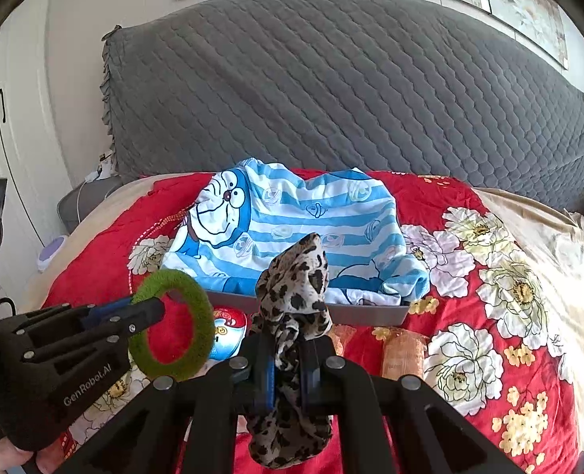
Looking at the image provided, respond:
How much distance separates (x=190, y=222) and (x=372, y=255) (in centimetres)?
26.4

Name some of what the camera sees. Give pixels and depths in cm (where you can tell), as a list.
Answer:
- grey quilted headboard [329, 93]: 54.2 cm
- leopard-print scrunchie [298, 288]: 8.8 cm
- green ring [198, 331]
- red-and-white toy egg [230, 327]: 22.6 cm

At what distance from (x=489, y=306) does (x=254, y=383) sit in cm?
30.9

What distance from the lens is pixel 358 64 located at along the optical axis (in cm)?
49.3

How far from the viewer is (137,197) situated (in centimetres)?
53.8

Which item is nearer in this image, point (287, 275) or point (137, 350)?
point (287, 275)

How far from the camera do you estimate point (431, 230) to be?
0.358 meters

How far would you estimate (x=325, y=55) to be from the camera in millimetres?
492

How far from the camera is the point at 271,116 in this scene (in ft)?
1.928

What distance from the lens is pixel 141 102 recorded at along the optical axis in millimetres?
577

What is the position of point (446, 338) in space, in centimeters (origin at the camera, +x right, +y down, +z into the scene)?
(16.7, 10.6, 20.6)

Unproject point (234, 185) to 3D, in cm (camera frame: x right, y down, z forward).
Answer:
(-9.7, -8.8, 40.3)

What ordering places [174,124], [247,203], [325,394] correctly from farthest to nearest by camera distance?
[174,124] > [247,203] > [325,394]

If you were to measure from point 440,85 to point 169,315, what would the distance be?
0.788m

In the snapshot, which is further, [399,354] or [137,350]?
[399,354]

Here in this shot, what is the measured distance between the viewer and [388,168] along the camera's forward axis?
0.613 metres

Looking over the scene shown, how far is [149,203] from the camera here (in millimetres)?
481

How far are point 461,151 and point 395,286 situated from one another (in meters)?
0.590
